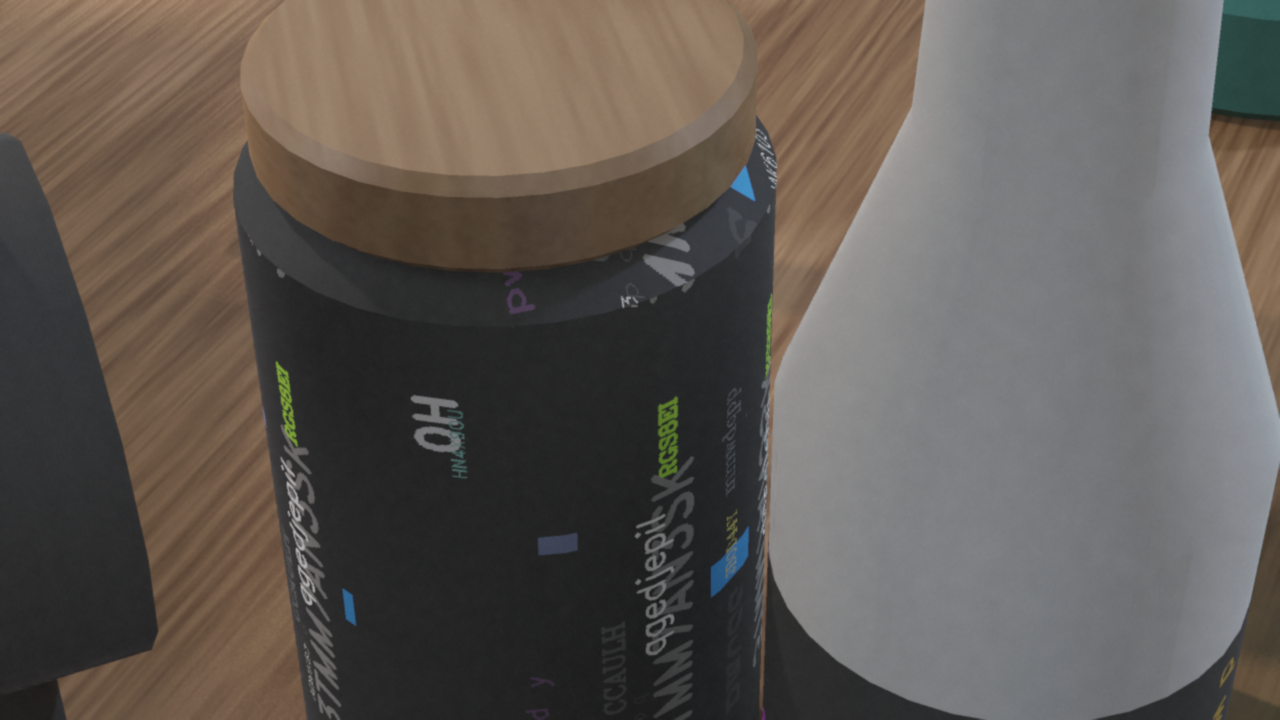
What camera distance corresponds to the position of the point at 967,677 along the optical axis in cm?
25.8

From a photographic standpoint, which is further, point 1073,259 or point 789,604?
point 789,604

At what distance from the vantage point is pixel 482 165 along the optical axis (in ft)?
0.947

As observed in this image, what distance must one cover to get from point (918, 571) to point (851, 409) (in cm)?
1.9

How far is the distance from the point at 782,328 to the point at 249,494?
0.415 feet

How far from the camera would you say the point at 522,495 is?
31.3 centimetres

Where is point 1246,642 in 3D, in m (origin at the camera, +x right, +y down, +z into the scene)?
(0.116, 0.054, 0.433)

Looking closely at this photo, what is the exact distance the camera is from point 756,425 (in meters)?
0.337

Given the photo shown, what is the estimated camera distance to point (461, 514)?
31.5 centimetres

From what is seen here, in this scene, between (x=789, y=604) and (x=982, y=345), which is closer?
(x=982, y=345)

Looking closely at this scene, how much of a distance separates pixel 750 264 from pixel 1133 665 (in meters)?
0.085

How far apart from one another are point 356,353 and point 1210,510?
0.116m

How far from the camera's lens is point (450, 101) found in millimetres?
301

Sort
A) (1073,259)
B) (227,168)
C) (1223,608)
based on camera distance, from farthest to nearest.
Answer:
(227,168), (1223,608), (1073,259)

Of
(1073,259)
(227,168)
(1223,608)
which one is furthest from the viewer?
(227,168)

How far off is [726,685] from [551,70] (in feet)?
0.354

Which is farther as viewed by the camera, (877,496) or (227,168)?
(227,168)

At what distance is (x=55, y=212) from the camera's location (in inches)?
21.81

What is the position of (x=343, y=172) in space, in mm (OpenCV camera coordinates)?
(-38, -24, 291)

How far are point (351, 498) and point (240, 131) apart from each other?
0.916 feet

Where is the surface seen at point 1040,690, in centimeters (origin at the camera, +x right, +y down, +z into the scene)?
(4.6, 3.8, 25.8)

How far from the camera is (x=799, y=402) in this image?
0.862 ft

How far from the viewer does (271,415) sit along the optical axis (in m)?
0.333
